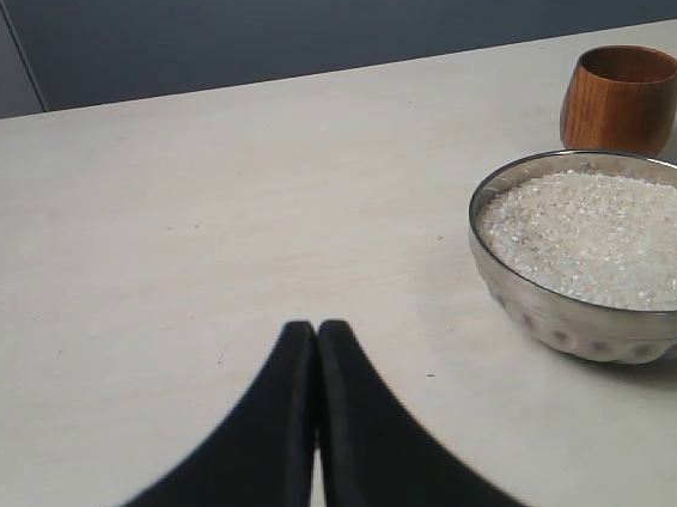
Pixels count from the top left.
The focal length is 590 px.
The rice at column 604, row 240, relative to the gripper: left side or right side?
A) right
B) left
=> A) right
How much left-right adjustment before the fingers are lined up with the wooden cup at column 620, row 103?
A) right by 21.0 centimeters
B) left by 21.0 centimeters
=> A) right by 21.0 centimeters
How far in the gripper's pointing direction does the rice at column 604, row 240 lie beyond the fingertips?
A) 9.2 centimeters
B) 4.4 centimeters
C) 40.6 centimeters
D) 19.3 centimeters
=> D) 19.3 centimeters
Quick one: fingertip distance to the bowl at column 586, row 330?
A) 19.5 centimeters
B) 63.1 centimeters
C) 35.0 centimeters
=> A) 19.5 centimeters
Would the wooden cup at column 620, row 103 remain out ahead of the end effector after it moves 17 centimeters forward?
A) Yes
B) No
=> A) Yes
